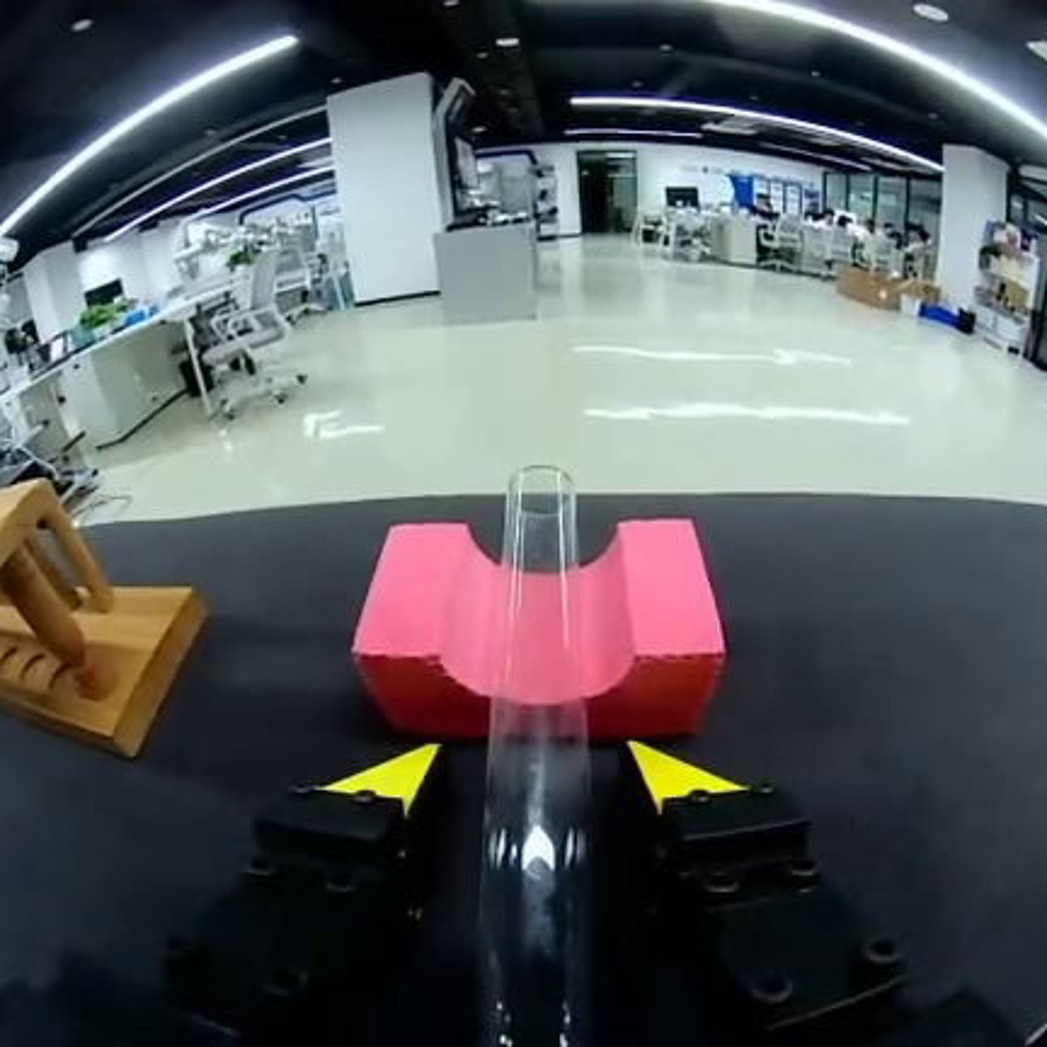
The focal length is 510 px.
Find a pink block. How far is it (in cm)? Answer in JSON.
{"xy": [430, 653], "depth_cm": 10.7}
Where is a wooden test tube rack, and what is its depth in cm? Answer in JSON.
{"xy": [112, 655], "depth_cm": 13.1}
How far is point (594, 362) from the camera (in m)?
2.659
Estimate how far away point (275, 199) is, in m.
4.270
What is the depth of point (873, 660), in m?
0.137
